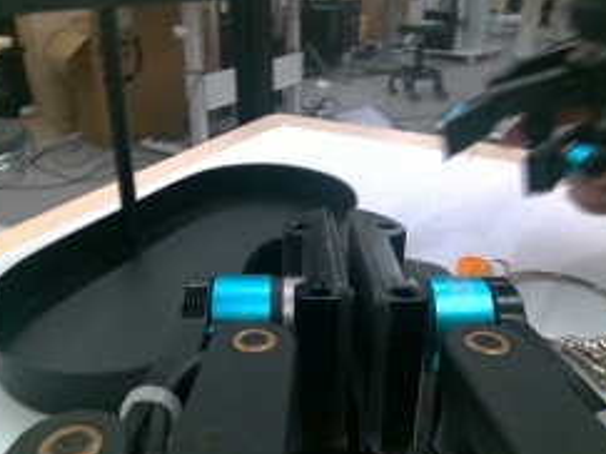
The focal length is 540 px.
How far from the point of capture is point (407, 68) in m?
3.692

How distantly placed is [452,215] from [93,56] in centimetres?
233.0

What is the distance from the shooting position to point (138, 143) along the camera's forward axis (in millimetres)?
2636

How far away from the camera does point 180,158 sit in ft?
2.028

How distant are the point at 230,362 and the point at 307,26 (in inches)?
162.51

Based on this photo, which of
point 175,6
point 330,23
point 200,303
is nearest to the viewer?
point 200,303

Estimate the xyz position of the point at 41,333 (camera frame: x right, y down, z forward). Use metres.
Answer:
(-0.157, 0.064, 0.317)

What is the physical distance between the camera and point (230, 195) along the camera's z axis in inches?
19.32

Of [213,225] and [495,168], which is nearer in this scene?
[213,225]

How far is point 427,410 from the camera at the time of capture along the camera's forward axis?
0.281 ft

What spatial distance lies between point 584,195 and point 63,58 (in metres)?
2.531

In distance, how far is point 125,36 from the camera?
8.099ft

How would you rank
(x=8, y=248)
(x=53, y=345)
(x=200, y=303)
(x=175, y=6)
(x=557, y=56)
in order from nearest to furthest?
(x=200, y=303) → (x=53, y=345) → (x=557, y=56) → (x=8, y=248) → (x=175, y=6)

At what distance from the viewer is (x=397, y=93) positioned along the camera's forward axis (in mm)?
3599

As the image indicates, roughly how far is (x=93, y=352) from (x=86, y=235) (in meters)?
0.102

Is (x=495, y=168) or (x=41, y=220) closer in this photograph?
(x=41, y=220)

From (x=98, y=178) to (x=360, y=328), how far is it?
2346 millimetres

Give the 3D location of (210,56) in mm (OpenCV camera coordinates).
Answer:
(-405, -744, 2388)

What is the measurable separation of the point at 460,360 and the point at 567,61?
0.312 metres

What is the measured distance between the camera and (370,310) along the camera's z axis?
86 millimetres

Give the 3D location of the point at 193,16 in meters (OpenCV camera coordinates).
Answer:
(-0.443, -0.844, 2.199)

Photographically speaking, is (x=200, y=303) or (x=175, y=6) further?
(x=175, y=6)

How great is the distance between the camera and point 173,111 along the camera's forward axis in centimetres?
274.5
